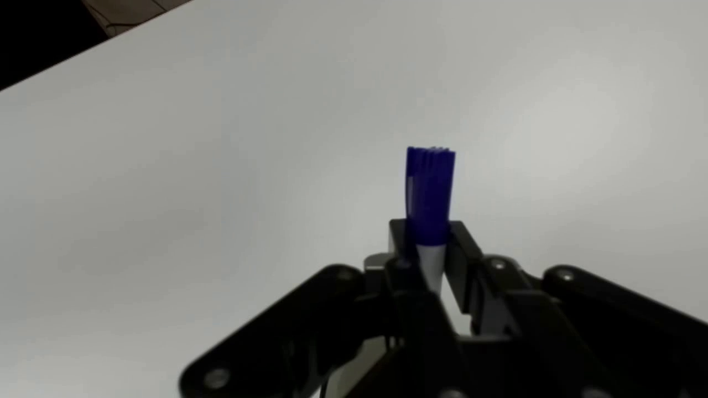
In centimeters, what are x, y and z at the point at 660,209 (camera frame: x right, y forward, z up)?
(26.3, 35.0, -0.8)

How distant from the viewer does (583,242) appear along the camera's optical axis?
338mm

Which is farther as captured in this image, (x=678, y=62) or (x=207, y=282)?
(x=678, y=62)

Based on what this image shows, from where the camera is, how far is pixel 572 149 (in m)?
0.366

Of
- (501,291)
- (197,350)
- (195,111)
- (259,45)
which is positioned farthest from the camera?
(259,45)

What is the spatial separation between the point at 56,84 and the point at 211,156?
161 mm

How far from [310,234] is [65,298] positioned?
19.0 centimetres

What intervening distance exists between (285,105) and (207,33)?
0.110 m

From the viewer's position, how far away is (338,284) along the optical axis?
0.115 m

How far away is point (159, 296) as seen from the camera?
311mm

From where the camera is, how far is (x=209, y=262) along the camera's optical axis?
0.321 metres

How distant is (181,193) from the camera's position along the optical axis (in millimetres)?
339

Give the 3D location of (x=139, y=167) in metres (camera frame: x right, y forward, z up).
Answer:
(-0.184, 0.345, 0.028)

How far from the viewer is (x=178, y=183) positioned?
341 mm

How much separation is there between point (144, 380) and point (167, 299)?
0.188ft

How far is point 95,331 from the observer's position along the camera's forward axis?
0.988ft

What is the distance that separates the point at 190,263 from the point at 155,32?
0.230m

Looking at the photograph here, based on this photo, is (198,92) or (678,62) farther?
(678,62)

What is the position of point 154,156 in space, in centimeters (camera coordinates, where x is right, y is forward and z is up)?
(-17.3, 34.8, 3.8)

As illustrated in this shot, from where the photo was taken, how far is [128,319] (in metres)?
0.305

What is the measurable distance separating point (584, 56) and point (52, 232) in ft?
1.650

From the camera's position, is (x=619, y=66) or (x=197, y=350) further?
(x=619, y=66)

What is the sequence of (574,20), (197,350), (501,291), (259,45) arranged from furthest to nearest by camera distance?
(574,20)
(259,45)
(197,350)
(501,291)
